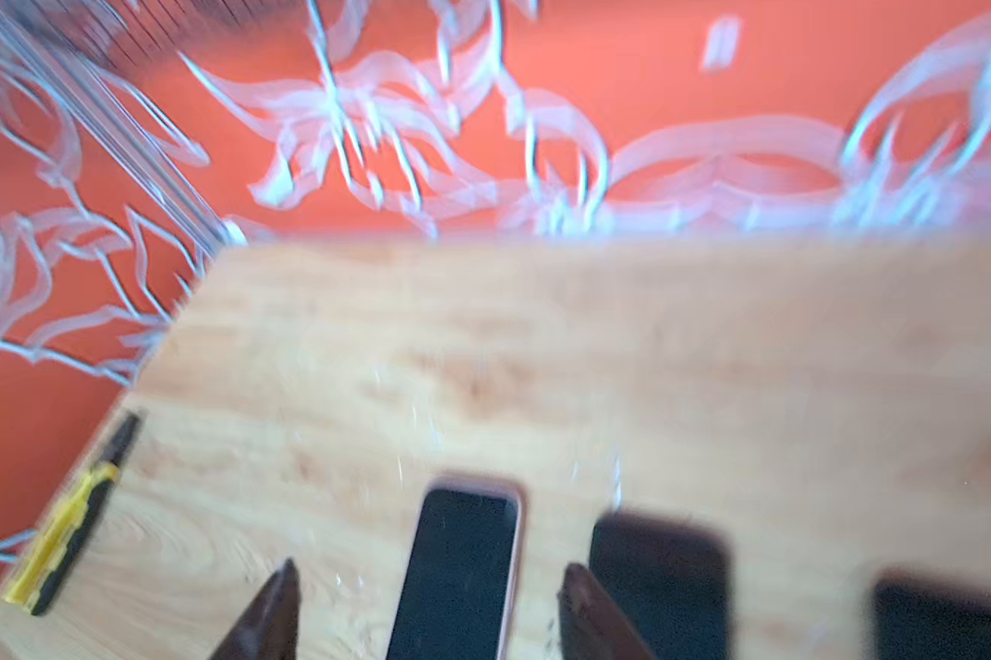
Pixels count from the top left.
Which way should I jog the tool to line it up with the phone @ (448, 636), left or right?
right
How far is the phone @ (448, 636) from where the picture was taken? (Unit: cm) A rough figure will do.
32 centimeters
In its own camera frame, must the tool tip rise or drop to point straight at the phone @ (448, 636)?
down
